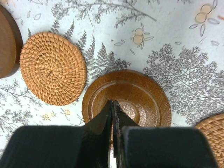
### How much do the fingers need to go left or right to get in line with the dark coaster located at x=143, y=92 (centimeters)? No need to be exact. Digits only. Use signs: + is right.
+3

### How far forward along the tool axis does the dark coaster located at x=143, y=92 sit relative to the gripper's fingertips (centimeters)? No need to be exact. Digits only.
1

